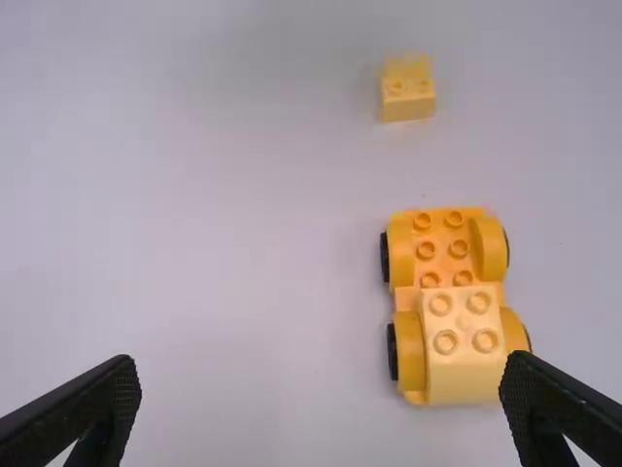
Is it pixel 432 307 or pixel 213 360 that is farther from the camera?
pixel 213 360

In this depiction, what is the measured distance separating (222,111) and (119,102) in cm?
8.7

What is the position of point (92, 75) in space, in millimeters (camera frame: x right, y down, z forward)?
(-186, -132, 308)

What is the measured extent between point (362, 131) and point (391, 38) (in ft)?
0.287

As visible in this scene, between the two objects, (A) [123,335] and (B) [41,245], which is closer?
(A) [123,335]

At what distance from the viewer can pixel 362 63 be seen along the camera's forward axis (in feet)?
0.900

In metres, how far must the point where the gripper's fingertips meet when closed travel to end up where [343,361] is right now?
0.107

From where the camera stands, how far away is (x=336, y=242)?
0.223 metres

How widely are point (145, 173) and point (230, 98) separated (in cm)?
8.2

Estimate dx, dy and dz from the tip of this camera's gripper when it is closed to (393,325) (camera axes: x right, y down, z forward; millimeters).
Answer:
(35, 7, 85)

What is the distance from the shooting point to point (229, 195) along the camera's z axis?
24.5cm

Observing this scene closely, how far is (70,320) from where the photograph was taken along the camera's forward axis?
0.739 feet

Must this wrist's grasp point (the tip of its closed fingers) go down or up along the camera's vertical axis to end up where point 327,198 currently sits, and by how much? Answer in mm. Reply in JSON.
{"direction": "up", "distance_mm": 58}

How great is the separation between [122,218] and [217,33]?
17.1 centimetres

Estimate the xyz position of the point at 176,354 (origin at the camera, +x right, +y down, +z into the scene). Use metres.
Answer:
(-0.079, 0.065, 0.209)

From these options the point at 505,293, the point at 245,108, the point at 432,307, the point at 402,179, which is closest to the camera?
the point at 432,307

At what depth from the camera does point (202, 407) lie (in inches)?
7.74

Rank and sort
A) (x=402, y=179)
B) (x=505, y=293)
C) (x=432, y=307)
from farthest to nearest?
(x=402, y=179) > (x=505, y=293) > (x=432, y=307)

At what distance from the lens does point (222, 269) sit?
225 millimetres

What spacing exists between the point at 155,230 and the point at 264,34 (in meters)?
0.178

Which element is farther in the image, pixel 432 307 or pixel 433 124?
pixel 433 124

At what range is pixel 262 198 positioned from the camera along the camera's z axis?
0.241 m

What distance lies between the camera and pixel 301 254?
0.731 ft

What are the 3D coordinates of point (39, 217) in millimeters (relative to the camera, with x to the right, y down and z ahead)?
(-193, -14, 259)

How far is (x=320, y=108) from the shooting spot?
0.863 feet

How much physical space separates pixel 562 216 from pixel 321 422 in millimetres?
172

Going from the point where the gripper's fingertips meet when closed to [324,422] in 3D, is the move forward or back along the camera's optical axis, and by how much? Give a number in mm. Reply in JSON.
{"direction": "forward", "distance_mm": 92}
